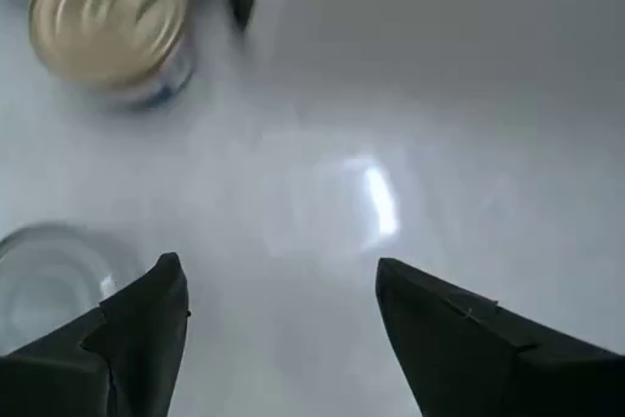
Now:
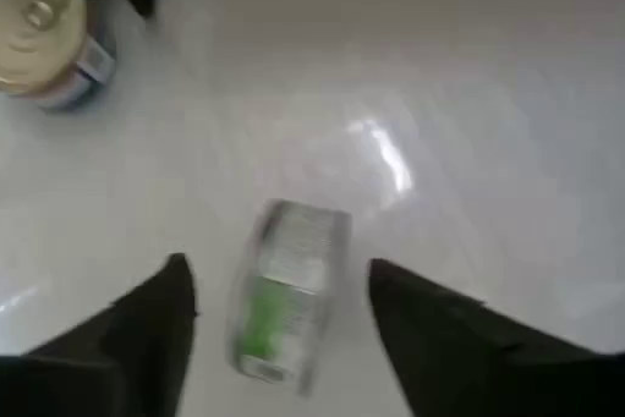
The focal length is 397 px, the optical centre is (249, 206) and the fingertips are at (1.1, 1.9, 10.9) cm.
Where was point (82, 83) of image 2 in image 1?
[154, 88]
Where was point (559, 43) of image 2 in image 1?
out of view
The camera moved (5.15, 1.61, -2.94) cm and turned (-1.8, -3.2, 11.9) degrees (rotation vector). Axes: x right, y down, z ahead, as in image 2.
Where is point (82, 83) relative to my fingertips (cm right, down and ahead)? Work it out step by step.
Match in image 1: (154, 88)
Lens distortion: small
Without the rotation = (154, 88) rotated by (1.8, 3.2, -11.9) degrees = (153, 96)
Disparity in x = 153 − 82 = 71 px
Pixels from centre = 153 − 249 = -96 px
Depth = (focal length × move right − pixels from centre × move ahead) ÷ disparity = (397 × 5.15 − (-96) × (-2.94)) ÷ 71 = (2044.55 − 282.24) ÷ 71 = 1762.31 ÷ 71 = 24.8 cm
Right of the camera = (x − centre x) × depth ÷ focal length = (82 − 249) × 24.8 ÷ 397 = -10.4 cm
Down from the camera = (y − centre y) × depth ÷ focal length = (83 − 206) × 24.8 ÷ 397 = -7.7 cm
Offset = (right, down, depth) − fingertips = (-10.4, -7.7, 24.8) − (1.1, 1.9, 10.9) = (-11.5, -9.6, 13.9) cm
Would closing now pinch that exact spot? no
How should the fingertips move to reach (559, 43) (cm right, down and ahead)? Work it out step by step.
Match in image 1: out of view, so can't triangulate
Depth by eye ≈ 21.8 cm
Right of the camera ≈ 17.2 cm
Down from the camera ≈ -9.1 cm
Offset = (right, down, depth) − fingertips = (17.2, -9.1, 21.8) − (1.1, 1.9, 10.9) = (16.1, -11.0, 10.9) cm
Would closing now pinch that exact spot? no
